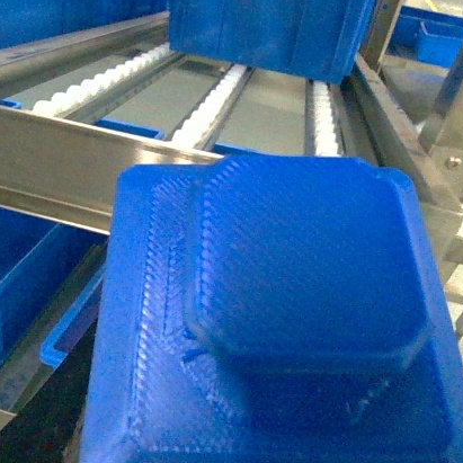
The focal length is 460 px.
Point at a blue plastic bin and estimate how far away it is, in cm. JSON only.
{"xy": [233, 361], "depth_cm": 5.6}
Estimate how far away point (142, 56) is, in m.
0.749
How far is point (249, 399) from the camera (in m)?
0.058
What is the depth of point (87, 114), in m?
0.521
